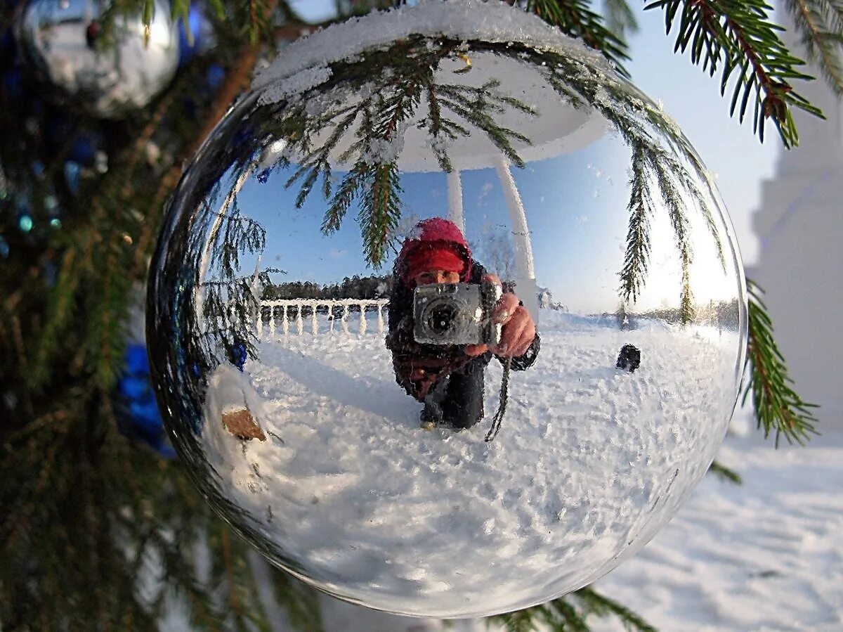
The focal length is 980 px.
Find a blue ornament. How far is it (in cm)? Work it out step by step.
Pixel: (140, 403)
Edge pixels: (128, 346), (164, 458)
Size in pixels = √((164 - 128)² + (458 - 346)²) = 118 px
True size ≈ 6.0 cm
Depth = focal length · true size / size in pixels = 980 · 6.0 / 118 = 49.8 cm
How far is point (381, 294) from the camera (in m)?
0.207
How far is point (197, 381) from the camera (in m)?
0.243
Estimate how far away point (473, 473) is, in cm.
22.0
